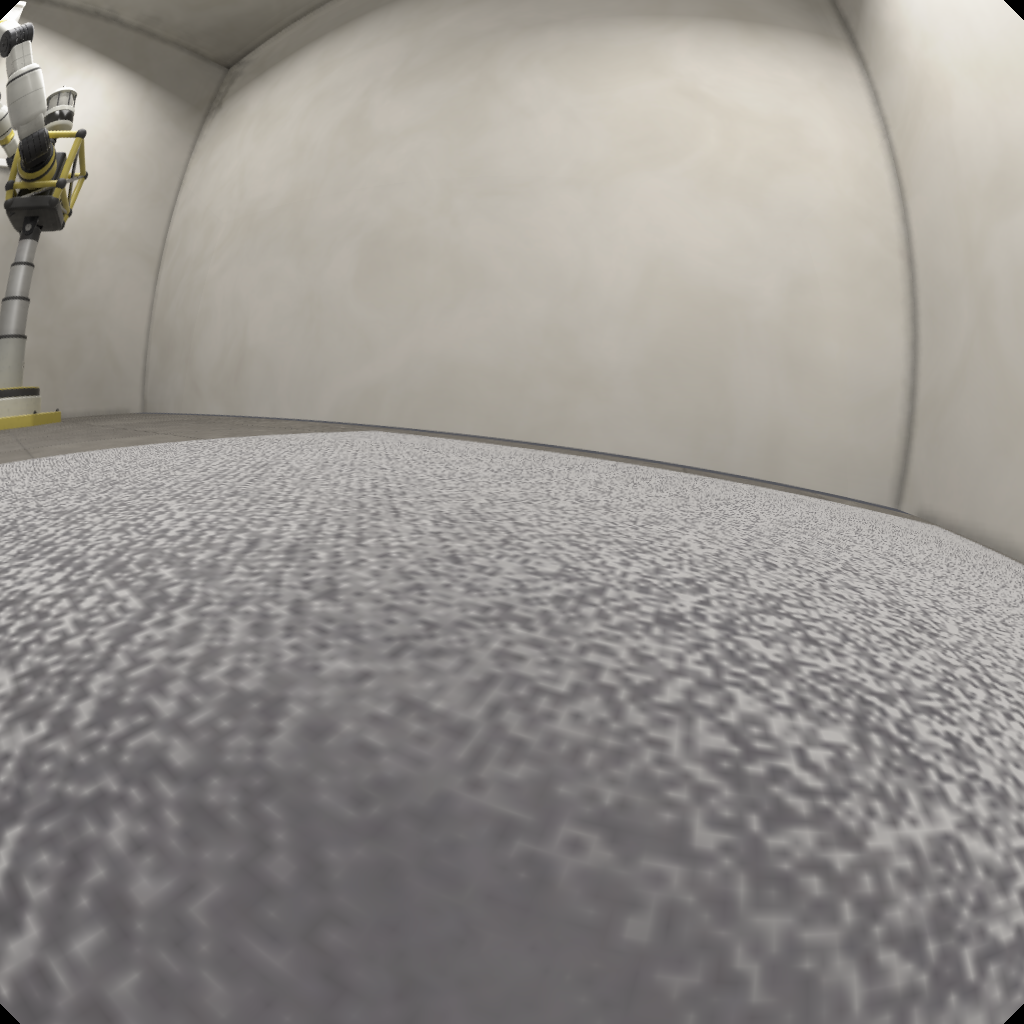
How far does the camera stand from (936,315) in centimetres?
55.5

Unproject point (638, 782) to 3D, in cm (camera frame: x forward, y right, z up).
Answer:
(5.2, 1.9, -4.0)

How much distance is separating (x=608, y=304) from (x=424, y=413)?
1.957ft

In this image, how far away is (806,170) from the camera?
2.224ft

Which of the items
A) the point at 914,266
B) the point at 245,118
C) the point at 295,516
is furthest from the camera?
the point at 245,118

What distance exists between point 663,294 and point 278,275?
1437mm

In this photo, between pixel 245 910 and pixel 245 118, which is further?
pixel 245 118

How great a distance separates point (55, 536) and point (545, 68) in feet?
5.42

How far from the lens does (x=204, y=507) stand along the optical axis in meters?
0.16

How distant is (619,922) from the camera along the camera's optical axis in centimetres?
3.0

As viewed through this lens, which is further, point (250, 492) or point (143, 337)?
point (143, 337)

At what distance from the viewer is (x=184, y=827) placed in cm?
3.1

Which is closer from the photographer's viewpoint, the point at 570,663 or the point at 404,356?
the point at 570,663

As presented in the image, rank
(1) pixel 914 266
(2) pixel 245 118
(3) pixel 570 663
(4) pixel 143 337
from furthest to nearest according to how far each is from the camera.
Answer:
(4) pixel 143 337 > (2) pixel 245 118 > (1) pixel 914 266 > (3) pixel 570 663

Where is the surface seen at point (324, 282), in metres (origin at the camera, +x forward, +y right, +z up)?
(1.269, -0.666, 0.815)

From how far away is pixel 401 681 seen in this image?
2.84 inches

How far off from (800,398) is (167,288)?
10.145 feet

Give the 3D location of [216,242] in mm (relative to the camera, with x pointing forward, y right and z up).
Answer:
(1498, -1498, 1367)

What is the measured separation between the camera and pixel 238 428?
0.82 meters

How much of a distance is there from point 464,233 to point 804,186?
38.24 inches

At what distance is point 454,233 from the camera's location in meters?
1.07

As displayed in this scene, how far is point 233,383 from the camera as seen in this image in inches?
60.39

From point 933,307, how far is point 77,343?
362.4 cm
